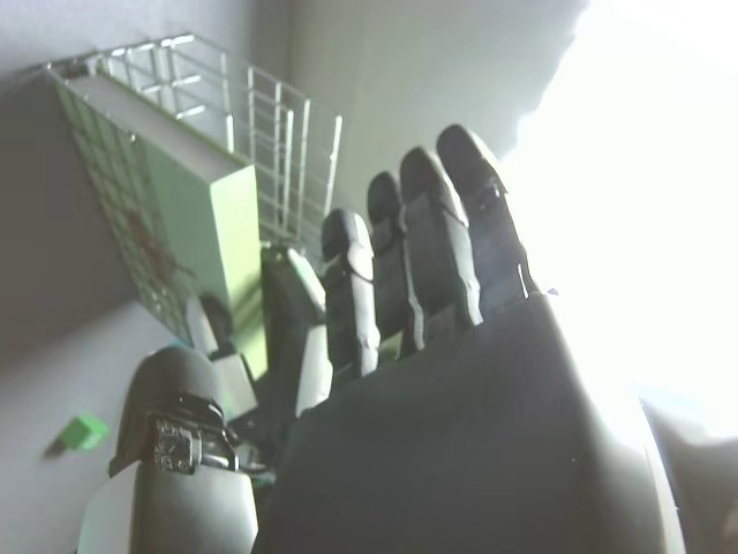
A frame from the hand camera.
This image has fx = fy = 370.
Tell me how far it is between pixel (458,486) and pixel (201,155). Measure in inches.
I get 8.2 in.

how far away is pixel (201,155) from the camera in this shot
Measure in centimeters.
About 20.3 cm.

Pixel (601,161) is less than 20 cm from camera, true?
No

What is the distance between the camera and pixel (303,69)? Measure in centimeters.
Looks like 40.7 cm.

